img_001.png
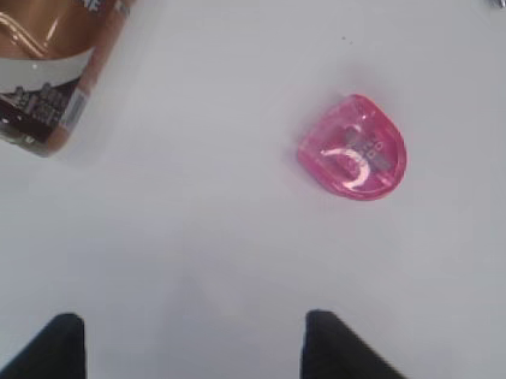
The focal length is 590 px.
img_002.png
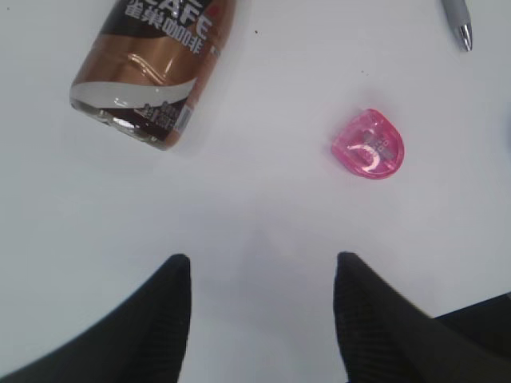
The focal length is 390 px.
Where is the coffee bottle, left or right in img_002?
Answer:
left
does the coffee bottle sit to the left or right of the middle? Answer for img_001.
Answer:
left
